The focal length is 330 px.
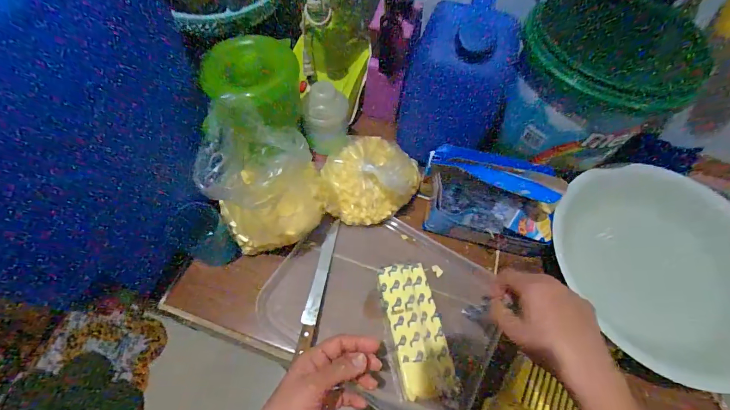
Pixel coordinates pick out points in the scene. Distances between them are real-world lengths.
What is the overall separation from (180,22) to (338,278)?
42.0cm

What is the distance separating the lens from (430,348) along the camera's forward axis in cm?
41.8

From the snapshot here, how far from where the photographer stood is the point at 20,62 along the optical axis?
1.047ft

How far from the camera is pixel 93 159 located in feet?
1.31

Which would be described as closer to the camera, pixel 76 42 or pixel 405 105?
pixel 76 42

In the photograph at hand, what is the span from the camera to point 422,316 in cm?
44.1

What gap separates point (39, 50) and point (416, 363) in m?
0.53

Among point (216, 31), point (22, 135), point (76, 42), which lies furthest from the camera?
point (216, 31)

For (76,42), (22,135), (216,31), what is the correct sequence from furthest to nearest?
(216,31), (76,42), (22,135)

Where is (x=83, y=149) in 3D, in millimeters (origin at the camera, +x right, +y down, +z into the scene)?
(-324, -64, 386)

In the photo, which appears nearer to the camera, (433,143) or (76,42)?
(76,42)

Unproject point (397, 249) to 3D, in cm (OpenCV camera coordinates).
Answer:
(5.2, 7.1, 53.0)

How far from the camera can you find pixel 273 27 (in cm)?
54.9

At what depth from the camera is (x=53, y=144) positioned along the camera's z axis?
0.36 m

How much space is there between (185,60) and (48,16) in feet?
0.50

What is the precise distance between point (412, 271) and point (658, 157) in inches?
22.65

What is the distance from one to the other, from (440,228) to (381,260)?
106mm

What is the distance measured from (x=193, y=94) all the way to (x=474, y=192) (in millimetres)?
440

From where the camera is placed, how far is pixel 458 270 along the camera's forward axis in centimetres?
51.0

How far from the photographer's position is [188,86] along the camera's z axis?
1.599 feet

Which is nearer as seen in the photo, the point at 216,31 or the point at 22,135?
the point at 22,135

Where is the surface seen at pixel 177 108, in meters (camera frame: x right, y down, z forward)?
(-0.271, -0.139, 0.483)

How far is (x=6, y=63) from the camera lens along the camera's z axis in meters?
0.31
